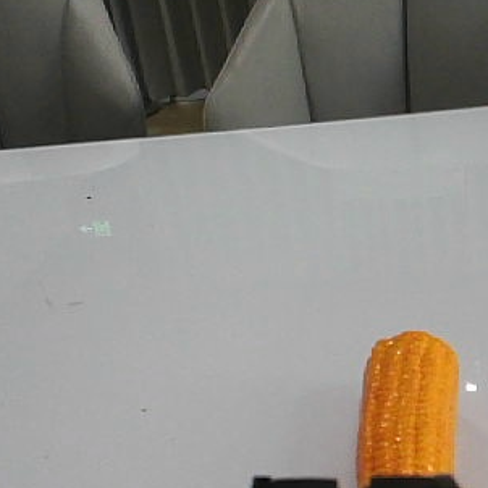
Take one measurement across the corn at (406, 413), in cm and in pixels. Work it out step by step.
True size ≈ 4.1 cm
Edges: (363, 411), (456, 416)
Size in the image = √((456 - 363)² + (416 - 411)²) = 93 px
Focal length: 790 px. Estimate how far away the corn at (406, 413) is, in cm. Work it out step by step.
Depth = focal length · true size / size in the image = 790 · 4.1 / 93 = 34.8 cm
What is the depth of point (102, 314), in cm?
54.5
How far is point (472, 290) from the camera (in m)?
0.519
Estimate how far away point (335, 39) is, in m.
1.020
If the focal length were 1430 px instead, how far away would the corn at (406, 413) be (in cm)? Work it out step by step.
Depth = focal length · true size / size in the image = 1430 · 4.1 / 93 = 63.0 cm
